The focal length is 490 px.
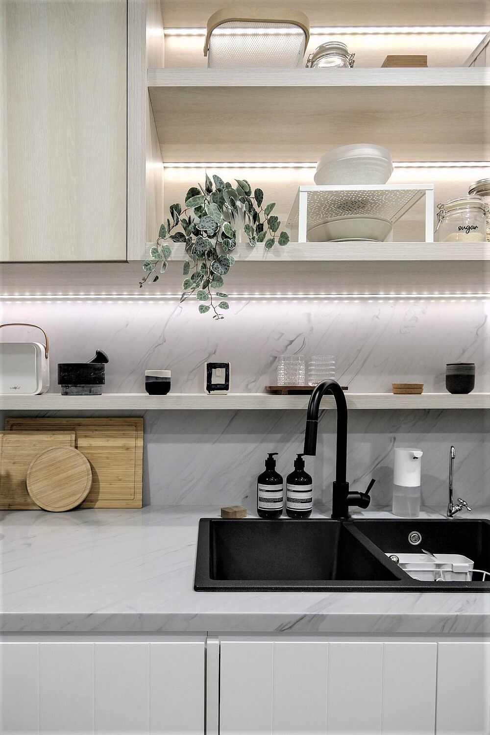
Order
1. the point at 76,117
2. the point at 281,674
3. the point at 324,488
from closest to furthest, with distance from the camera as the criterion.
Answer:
the point at 281,674, the point at 76,117, the point at 324,488

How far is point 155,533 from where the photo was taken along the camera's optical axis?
1.29m

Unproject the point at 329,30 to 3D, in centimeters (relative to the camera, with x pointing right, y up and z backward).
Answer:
(27, 108, -157)

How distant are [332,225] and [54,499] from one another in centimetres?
113

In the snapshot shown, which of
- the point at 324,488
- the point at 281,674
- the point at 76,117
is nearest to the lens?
the point at 281,674

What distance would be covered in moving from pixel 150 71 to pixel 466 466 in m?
1.49

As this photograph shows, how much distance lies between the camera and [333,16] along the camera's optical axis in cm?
154

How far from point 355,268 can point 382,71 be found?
50 cm

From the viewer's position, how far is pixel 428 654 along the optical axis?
877mm

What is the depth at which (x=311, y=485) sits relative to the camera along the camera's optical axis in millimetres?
1442

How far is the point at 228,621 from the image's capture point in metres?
0.87

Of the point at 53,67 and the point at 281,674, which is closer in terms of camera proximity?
the point at 281,674

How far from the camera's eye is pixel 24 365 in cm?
150

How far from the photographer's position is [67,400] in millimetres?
1389

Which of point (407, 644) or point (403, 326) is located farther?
point (403, 326)

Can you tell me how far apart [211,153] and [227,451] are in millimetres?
949

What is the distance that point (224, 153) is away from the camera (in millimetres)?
1546

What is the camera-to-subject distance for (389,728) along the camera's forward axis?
86 centimetres

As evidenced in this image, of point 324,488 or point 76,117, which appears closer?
point 76,117

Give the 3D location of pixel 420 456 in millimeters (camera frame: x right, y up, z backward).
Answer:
(496, -252, -1386)

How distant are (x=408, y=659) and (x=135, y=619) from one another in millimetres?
493

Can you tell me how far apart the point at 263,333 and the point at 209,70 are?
75 centimetres

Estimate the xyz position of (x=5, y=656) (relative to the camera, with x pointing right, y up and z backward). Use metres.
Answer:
(-0.43, -0.52, -0.88)
